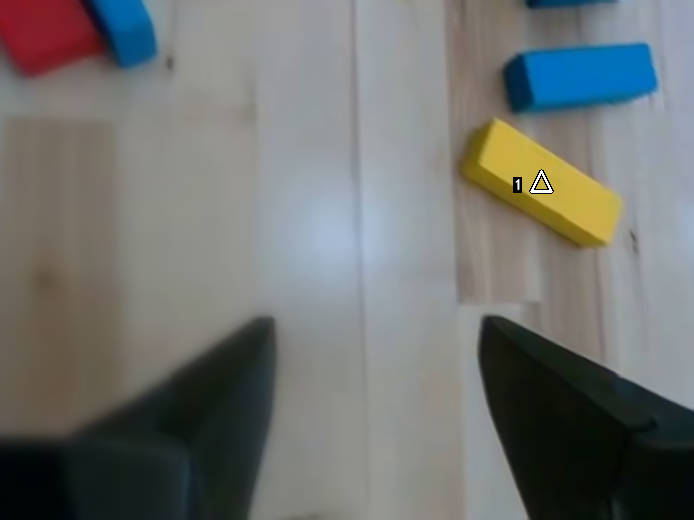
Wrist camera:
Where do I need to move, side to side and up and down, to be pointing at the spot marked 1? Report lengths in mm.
82 millimetres right and 11 millimetres up to line up with the spot marked 1.

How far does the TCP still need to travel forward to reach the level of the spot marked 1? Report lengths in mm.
115 millimetres along the approach axis.

